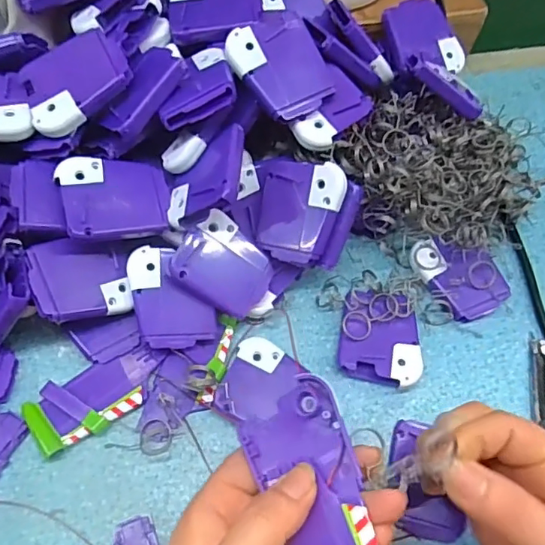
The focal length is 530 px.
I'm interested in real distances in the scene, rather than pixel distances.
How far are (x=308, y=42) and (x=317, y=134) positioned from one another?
57 mm

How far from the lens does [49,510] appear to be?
11.63 inches

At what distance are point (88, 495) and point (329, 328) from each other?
17.6cm

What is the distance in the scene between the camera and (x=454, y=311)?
0.358 m

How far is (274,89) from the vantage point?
0.318m

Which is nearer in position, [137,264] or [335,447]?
[335,447]

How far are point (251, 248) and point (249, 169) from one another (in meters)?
0.052

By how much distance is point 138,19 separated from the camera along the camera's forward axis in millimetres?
329

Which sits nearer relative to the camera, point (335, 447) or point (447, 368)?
point (335, 447)

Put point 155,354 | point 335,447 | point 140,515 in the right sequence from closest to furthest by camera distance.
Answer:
1. point 335,447
2. point 140,515
3. point 155,354

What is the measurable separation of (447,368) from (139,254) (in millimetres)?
209

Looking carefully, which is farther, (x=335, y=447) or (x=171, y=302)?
(x=171, y=302)

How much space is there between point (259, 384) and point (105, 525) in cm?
11.4

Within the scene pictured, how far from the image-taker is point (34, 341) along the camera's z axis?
33.8 centimetres

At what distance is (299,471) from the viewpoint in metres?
0.244

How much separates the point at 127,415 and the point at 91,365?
37 millimetres

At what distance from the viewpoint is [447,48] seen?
0.398 metres

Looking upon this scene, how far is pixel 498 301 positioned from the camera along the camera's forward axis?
359 mm

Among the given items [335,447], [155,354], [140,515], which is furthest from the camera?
[155,354]

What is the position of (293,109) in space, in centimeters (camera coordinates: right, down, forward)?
(1.2, -9.8, 32.1)

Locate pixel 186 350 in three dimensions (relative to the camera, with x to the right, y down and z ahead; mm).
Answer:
(-53, 48, 330)

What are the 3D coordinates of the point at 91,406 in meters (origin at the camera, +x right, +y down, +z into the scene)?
(-0.106, 0.079, 0.313)

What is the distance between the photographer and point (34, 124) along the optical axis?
30.0 cm
